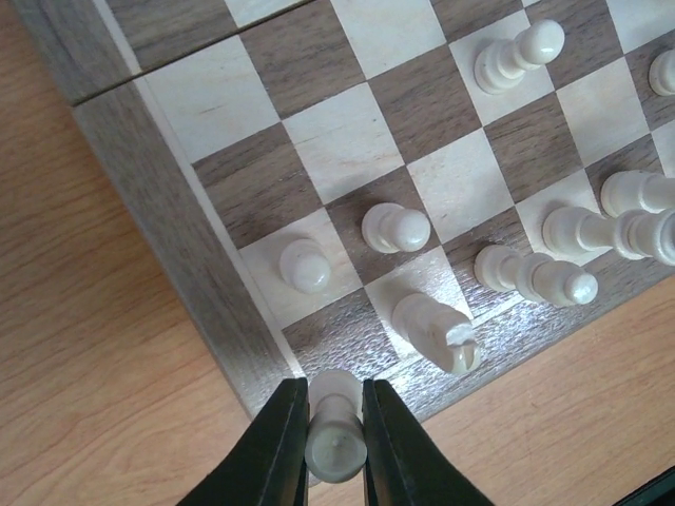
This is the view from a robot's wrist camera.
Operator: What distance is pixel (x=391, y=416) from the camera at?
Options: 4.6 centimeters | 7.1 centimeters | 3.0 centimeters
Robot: 7.1 centimeters
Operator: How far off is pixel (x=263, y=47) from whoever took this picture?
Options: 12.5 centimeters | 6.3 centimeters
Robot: 12.5 centimeters
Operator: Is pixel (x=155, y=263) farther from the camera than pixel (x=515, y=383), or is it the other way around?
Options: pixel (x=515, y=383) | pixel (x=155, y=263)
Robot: pixel (x=515, y=383)
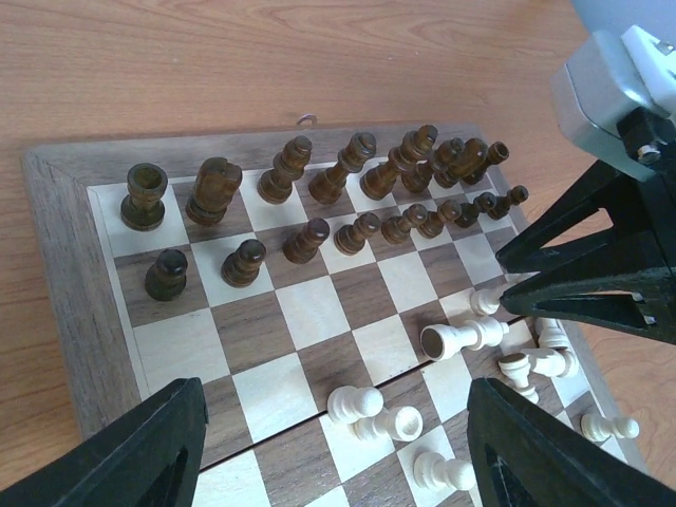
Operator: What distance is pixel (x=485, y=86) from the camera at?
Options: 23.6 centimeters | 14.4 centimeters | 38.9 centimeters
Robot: 38.9 centimeters
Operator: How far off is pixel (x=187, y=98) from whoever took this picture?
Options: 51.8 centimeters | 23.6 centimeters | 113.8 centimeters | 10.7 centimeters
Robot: 23.6 centimeters
